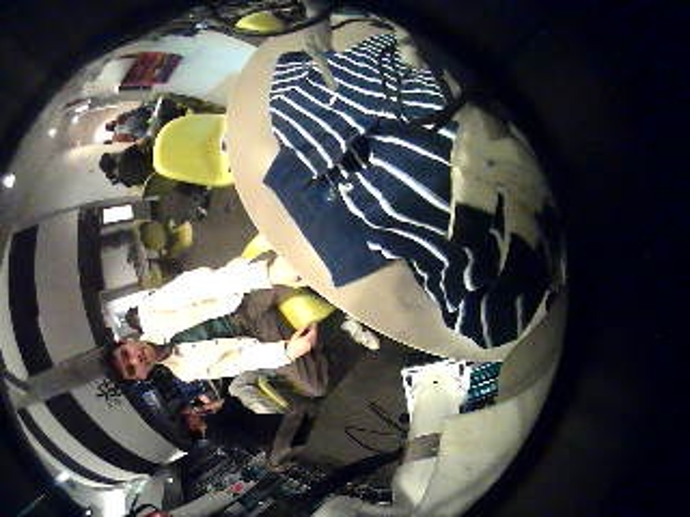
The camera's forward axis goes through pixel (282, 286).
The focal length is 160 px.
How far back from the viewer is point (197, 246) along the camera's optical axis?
2307 millimetres

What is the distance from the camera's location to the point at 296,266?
0.278 m

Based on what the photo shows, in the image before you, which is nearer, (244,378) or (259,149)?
(259,149)

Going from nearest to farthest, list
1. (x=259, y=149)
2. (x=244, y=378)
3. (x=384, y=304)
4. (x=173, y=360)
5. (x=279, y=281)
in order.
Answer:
(x=384, y=304)
(x=259, y=149)
(x=279, y=281)
(x=173, y=360)
(x=244, y=378)

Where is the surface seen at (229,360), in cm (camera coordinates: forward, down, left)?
(69.8, 34.8, 23.9)

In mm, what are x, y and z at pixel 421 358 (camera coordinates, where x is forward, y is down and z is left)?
(229, 138, -270)

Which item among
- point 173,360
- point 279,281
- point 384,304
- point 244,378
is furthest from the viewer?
point 244,378

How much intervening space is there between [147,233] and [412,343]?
8.893ft

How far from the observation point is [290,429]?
89.5cm

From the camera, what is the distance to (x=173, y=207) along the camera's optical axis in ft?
8.814

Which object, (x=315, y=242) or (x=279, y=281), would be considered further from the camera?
(x=279, y=281)

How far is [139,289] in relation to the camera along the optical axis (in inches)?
212.71

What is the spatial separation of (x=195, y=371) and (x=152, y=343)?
0.229 meters

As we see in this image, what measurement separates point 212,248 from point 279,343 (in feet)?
5.902

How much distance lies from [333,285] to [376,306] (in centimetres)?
7.1

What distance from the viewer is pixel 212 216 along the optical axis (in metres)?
1.845

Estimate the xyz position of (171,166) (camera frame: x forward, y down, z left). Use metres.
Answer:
(0.617, -0.635, 0.576)

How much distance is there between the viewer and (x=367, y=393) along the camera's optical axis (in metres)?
1.067

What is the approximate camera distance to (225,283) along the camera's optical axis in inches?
20.98

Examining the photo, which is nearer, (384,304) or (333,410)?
(384,304)

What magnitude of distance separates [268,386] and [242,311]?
2.625 ft

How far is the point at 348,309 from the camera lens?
235 mm

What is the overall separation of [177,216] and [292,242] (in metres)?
3.298
